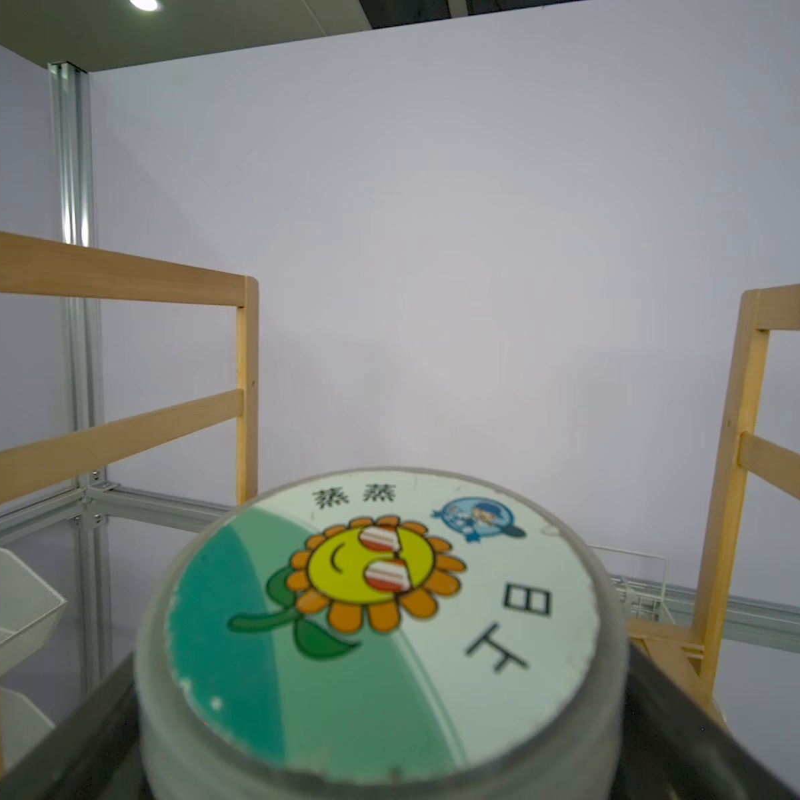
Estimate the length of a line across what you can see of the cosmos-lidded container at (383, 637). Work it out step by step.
Real size ~ 7.4 cm
Edge pixels: (139, 634), (625, 634)
Size in the image = 625 - 139 = 486 px
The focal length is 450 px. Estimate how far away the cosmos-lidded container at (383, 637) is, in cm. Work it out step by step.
Depth = focal length * real size / size in the image = 450 * 7.4 / 486 = 6.9 cm
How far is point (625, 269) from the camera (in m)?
0.45
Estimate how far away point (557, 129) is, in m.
0.45
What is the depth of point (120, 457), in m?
0.24
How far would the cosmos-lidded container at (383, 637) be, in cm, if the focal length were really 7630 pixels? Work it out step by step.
Depth = focal length * real size / size in the image = 7630 * 7.4 / 486 = 116.2 cm
